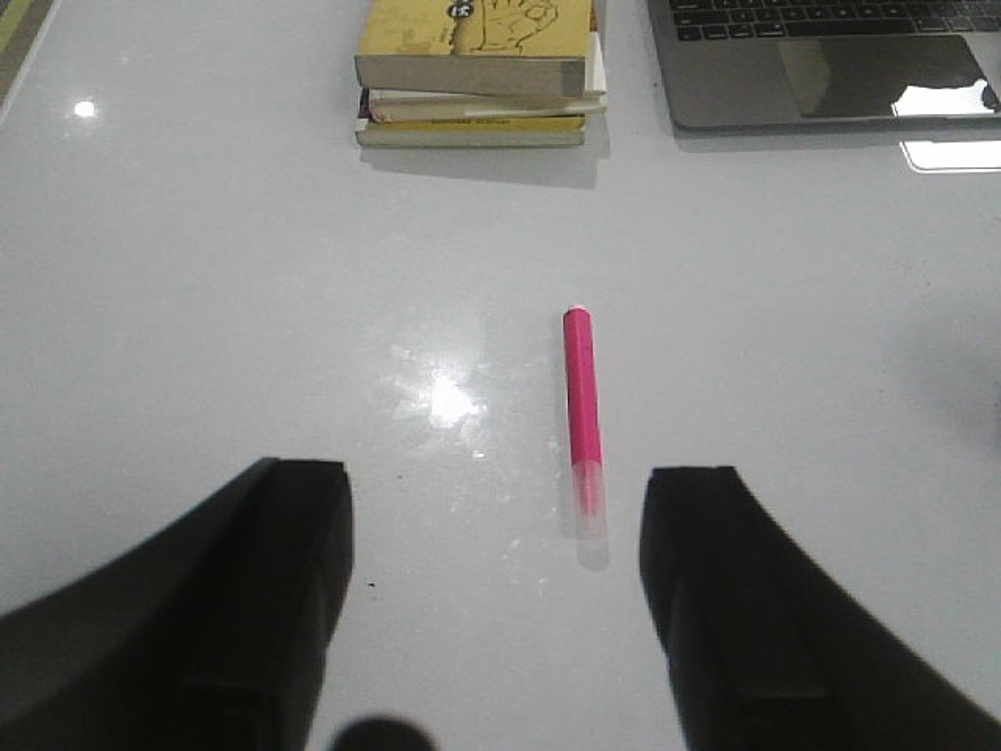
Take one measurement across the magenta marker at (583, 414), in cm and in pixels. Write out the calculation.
Actual span ≈ 12.6 cm
Endpoints: (577, 307), (591, 539)
Span in pixels = √((591 − 577)² + (539 − 307)²) = 232 px
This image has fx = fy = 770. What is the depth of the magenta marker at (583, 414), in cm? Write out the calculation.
Distance = focal length × actual span ÷ span in pixels = 770 × 12.6 ÷ 232 = 41.8 cm
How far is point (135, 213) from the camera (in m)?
0.495
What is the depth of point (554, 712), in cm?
32.9
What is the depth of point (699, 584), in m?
0.087
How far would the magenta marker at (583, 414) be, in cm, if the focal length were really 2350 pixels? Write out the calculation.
Distance = focal length × actual span ÷ span in pixels = 2350 × 12.6 ÷ 232 = 127.6 cm
